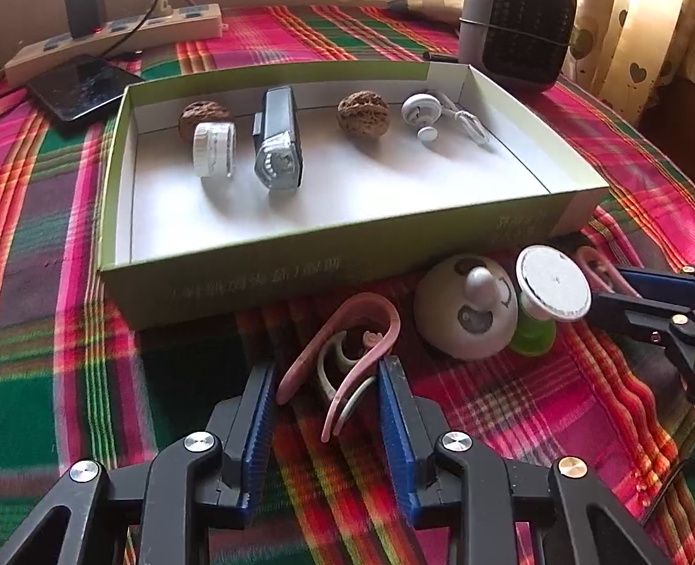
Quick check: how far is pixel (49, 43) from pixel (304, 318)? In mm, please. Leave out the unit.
445
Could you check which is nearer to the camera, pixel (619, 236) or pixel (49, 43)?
pixel (619, 236)
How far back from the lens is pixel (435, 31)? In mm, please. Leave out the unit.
448
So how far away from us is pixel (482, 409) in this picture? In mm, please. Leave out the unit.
131
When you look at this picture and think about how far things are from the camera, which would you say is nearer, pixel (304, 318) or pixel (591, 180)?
pixel (304, 318)
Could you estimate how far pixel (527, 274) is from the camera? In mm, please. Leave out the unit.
133
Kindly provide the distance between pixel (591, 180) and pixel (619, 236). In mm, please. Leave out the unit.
50
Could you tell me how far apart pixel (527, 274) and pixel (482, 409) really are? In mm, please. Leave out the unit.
52
